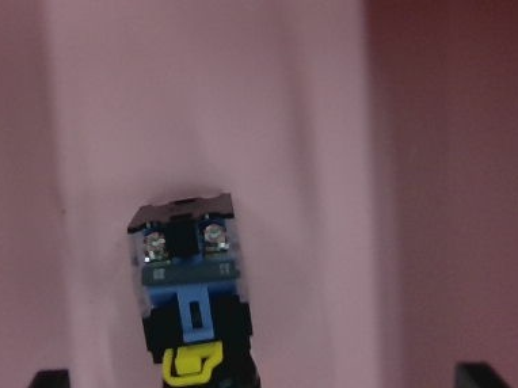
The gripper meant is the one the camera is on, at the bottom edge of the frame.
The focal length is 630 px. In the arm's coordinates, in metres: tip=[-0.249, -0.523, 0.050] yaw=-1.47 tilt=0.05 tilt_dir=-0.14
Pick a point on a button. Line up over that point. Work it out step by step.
Button: pixel (189, 342)
Where the gripper would land: (255, 362)
Offset right in the picture ≈ -0.018 m
Offset up in the picture ≈ 0.009 m
Picture right, in the arm's axes = (cos(yaw), sin(yaw)) = (cos(-1.47), sin(-1.47)) = (0.101, -0.995)
Picture up, in the arm's axes = (-sin(yaw), cos(yaw)) = (0.995, 0.101)
Move = offset right × picture right + offset up × picture up = -0.018 × (0.101, -0.995) + 0.009 × (0.995, 0.101) = (0.007, 0.019) m
Target = tip + move = (-0.249, -0.523) + (0.007, 0.019) = (-0.242, -0.504) m
Length of the move = √(0.007² + 0.019²) = 0.02025 m
Lined up to begin with (within 0.02 m)? 0.02025 ≥ 0.02, so no
